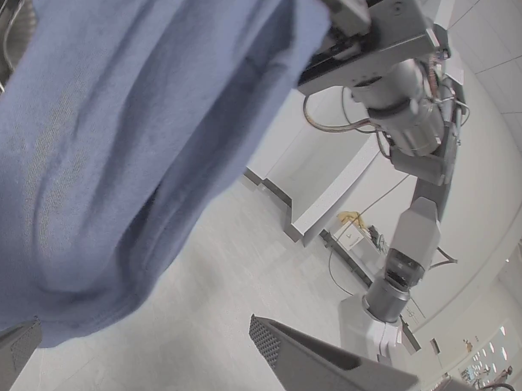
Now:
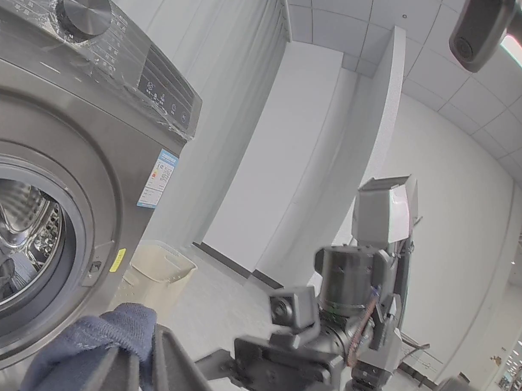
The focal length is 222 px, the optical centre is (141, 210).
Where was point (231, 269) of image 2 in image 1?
[243, 173]
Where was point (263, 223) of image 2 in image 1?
[281, 131]
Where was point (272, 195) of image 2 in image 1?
[295, 104]
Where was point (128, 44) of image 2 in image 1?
out of view
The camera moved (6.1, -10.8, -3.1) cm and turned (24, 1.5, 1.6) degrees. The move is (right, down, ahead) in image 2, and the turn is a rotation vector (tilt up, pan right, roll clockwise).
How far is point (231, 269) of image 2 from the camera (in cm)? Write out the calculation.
Same point in image 1: (243, 173)
Lens distortion: too large to triangulate
Estimated depth ≈ 236.8 cm
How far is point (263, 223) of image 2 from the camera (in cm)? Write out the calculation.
Same point in image 1: (281, 131)
Lens distortion: too large to triangulate
Estimated depth ≈ 221.2 cm
